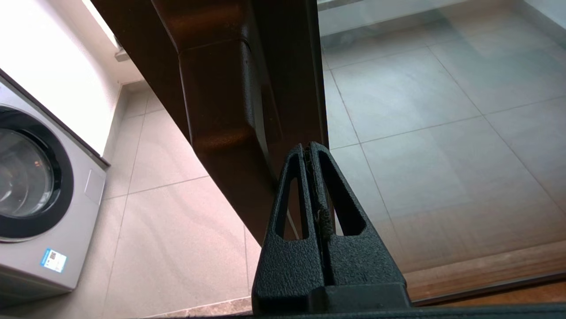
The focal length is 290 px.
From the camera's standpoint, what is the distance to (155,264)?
4.063ft

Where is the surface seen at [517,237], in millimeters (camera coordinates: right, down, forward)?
(923, 299, 1113)

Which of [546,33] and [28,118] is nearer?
[28,118]

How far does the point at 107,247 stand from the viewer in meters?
1.313

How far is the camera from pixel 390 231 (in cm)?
120.3

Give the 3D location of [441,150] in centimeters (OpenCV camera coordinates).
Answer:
(76.9, -5.2, 138.1)

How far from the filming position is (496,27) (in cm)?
176.6

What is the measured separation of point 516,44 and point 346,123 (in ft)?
3.692

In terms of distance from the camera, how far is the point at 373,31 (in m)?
2.014

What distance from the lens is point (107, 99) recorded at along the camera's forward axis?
5.544 feet

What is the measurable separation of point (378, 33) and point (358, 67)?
1.202 ft

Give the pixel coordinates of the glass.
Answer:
(420, 110)

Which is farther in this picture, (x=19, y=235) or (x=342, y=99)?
(x=342, y=99)

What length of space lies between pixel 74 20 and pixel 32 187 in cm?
96.4

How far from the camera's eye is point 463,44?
5.748 ft

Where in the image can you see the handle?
(220,97)

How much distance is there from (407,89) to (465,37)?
0.554m

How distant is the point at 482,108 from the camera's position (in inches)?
57.73
